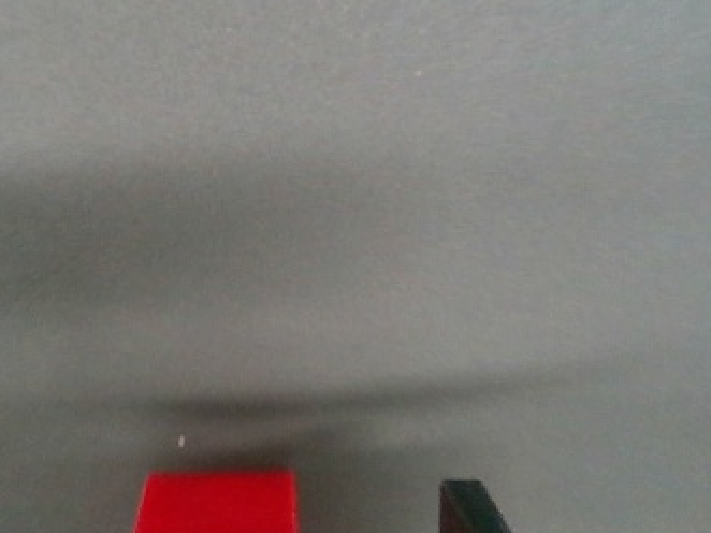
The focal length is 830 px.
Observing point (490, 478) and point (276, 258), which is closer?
point (276, 258)

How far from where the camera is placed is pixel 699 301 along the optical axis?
199 mm

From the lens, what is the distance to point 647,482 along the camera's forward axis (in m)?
0.21

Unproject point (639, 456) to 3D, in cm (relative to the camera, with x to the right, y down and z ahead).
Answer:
(6.6, 4.4, 20.9)

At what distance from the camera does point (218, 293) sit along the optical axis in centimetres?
18.4

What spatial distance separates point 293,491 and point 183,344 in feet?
0.14

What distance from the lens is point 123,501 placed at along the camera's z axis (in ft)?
0.64

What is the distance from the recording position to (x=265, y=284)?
7.28 inches

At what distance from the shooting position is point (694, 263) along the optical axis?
0.20m

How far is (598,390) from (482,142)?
0.07m

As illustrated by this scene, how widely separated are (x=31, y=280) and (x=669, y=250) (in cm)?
14.2

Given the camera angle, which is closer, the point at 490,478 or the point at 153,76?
the point at 153,76

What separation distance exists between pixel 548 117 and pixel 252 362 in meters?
0.08

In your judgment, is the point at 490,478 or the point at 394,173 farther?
the point at 490,478

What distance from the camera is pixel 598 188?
0.19 m

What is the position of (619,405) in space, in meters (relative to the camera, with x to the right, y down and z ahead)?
(0.060, 0.032, 0.205)

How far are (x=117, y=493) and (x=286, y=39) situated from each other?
0.370 feet

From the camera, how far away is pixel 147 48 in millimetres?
167

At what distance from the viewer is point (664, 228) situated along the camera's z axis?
19.3 cm

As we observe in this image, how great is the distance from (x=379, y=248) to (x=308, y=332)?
25 millimetres

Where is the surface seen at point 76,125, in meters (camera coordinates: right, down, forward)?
(-0.059, -0.030, 0.169)
